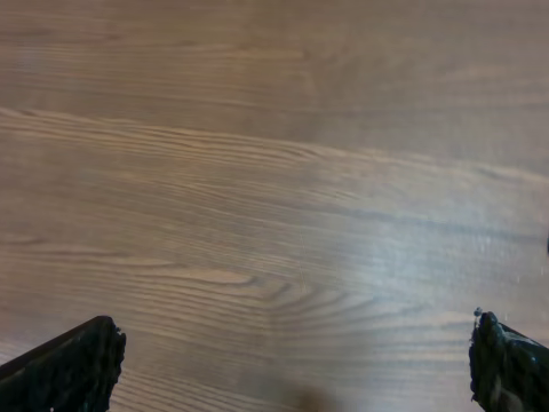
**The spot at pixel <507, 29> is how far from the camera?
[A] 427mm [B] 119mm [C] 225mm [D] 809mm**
A

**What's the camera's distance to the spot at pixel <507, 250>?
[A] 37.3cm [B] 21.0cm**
A

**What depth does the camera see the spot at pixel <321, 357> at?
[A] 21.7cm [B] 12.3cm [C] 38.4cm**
C

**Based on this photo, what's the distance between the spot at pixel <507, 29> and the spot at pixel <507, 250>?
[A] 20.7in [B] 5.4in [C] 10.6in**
C

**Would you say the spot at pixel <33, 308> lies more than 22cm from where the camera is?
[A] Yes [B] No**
A

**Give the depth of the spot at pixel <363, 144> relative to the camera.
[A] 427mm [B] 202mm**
A

